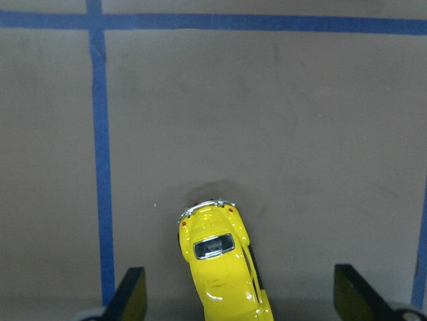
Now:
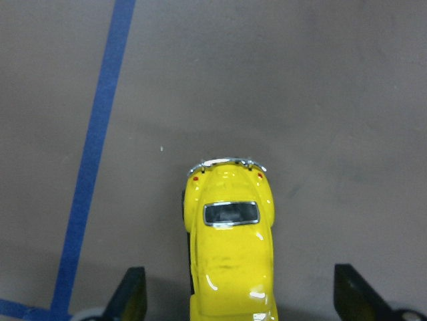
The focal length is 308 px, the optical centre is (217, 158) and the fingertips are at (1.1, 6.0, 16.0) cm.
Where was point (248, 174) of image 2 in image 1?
[222, 211]
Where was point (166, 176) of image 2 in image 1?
[164, 224]
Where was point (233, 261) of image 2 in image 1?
[222, 280]
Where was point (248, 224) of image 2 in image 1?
[227, 251]
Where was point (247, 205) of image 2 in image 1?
[224, 237]
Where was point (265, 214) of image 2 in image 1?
[239, 239]
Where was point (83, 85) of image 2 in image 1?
[86, 174]
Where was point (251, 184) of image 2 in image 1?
[224, 219]
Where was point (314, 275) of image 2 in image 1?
[295, 271]
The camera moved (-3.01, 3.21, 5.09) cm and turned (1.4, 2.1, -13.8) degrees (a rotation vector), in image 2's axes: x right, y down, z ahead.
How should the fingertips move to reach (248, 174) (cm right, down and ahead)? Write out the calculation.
In image 1: (222, 211)
Lens distortion: small
Without the rotation = (222, 211) rotated by (-1.4, -2.1, 13.8) degrees = (197, 217)
Parallax in x = 197 - 248 = -51 px
Pixels from centre = 197 - 217 = -20 px
Depth = (focal length * move right - pixels from centre * move ahead) / parallax = (308 * (-3.01) - (-20) * 5.09) / (-51) = (-927.08 - (-101.8)) / (-51) = -825.28 / (-51) = 16.2 cm
Right of the camera = (x - centre x) * depth / focal length = (248 - 217) * 16.2 / 308 = 1.6 cm
Down from the camera = (y - centre y) * depth / focal length = (174 - 158) * 16.2 / 308 = 0.8 cm
Offset = (right, down, depth) - fingertips = (1.6, 0.8, 16.2) - (1.1, 6.0, 16.0) = (0.5, -5.2, 0.2) cm
Between the fingers? no
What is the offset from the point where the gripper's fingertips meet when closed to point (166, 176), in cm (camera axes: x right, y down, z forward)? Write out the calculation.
In image 1: (164, 224)
Lens distortion: small
Without the rotation = (164, 224) rotated by (-1.4, -2.1, 13.8) degrees = (137, 216)
Parallax in y = 216 - 176 = 40 px
Pixels from centre = 216 - 158 = 58 px
Depth = (focal length * move down - pixels from centre * move ahead) / parallax = (308 * 3.21 - 58 * 5.09) / 40 = (988.68 - 295.22) / 40 = 693.46 / 40 = 17.3 cm
Right of the camera = (x - centre x) * depth / focal length = (166 - 217) * 17.3 / 308 = -2.9 cm
Down from the camera = (y - centre y) * depth / focal length = (176 - 158) * 17.3 / 308 = 1.0 cm
Offset = (right, down, depth) - fingertips = (-2.9, 1.0, 17.3) - (1.1, 6.0, 16.0) = (-4.0, -5.0, 1.3) cm
Between the fingers? no
